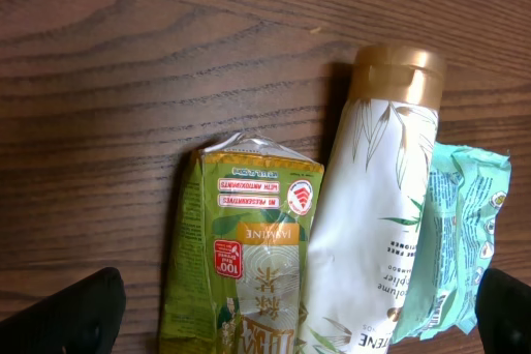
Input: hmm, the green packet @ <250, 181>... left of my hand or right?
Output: left
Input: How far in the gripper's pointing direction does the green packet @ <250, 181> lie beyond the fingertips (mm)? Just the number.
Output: 45
